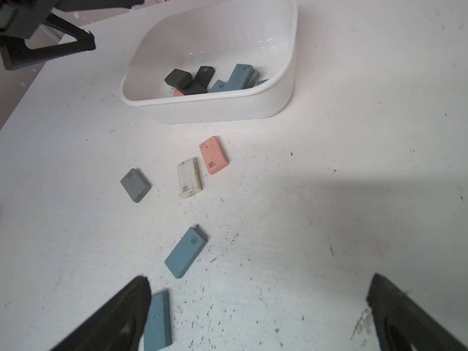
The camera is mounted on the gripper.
After turning the image a quarter turn clockwise, would the pink eraser at column 215, row 160 sit below or above the dark grey eraser at column 134, row 184?
Options: below | above
Answer: below
Which side of the dark grey eraser at column 134, row 184 is its far side from the gripper, left or right, as the camera sees it?
Options: left | right
Answer: left
Reading the photo as a north-up map, which of the blue eraser at column 188, row 248 or the dark grey eraser at column 134, row 184 would you reach first when walking in from its northern edge?
Options: the dark grey eraser | the blue eraser
Answer: the dark grey eraser
Are both of these false from the camera's view: 'the blue eraser at column 188, row 248 is left of the gripper' and 'the gripper is right of the blue eraser at column 188, row 248'?
Options: yes | no
Answer: no
